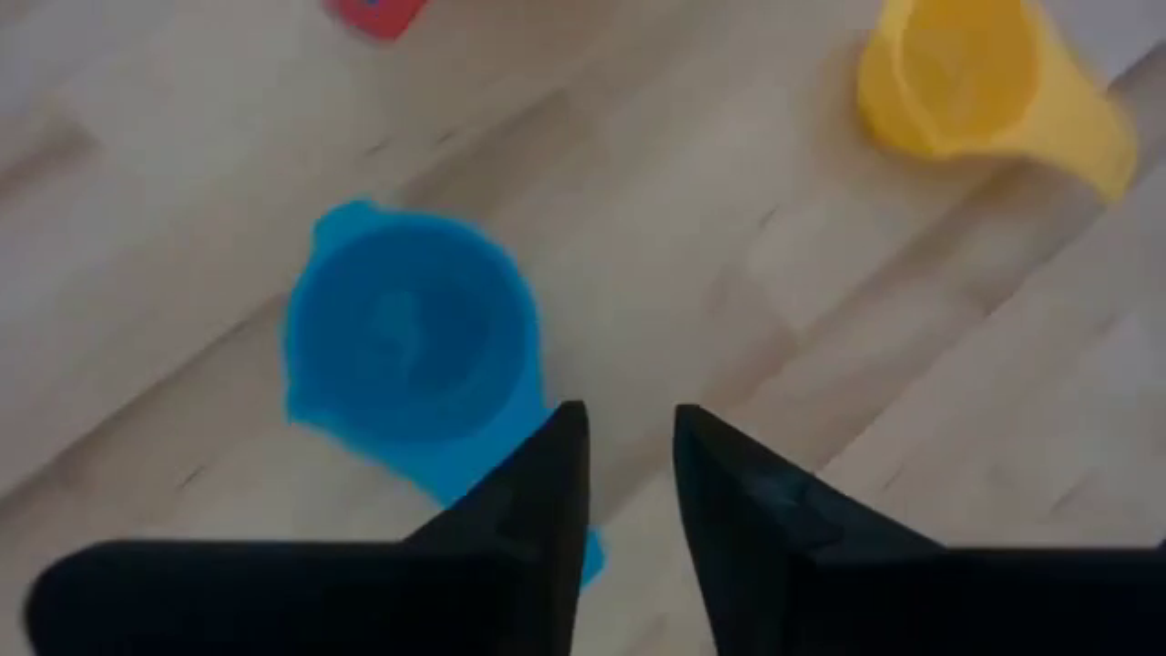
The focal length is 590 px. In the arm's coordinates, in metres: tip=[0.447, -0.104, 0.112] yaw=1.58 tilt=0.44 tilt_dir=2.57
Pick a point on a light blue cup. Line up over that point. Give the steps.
Light blue cup: at (410, 330)
Going straight down, the gripper lands at: (538, 389)
Error right in the image ≈ -0.046 m
Error up in the image ≈ 0.021 m
Image right, in the arm's axes = (cos(yaw), sin(yaw)) = (cos(1.58), sin(1.58)) = (-0.009, 1.000)
Image up, in the arm's axes = (-sin(yaw), cos(yaw)) = (-1.000, -0.009)
Move = error right · image right + error up · image up = -0.046 · (-0.009, 1.000) + 0.021 · (-1.000, -0.009) = (-0.021, -0.046) m
Target = tip + move = (0.447, -0.104) + (-0.021, -0.046) = (0.426, -0.150) m
Length of the move = √((-0.021)² + (-0.046)²) = 0.051 m
Lined up before the move (within 0.02 m)? 0.051 ≥ 0.02, so no
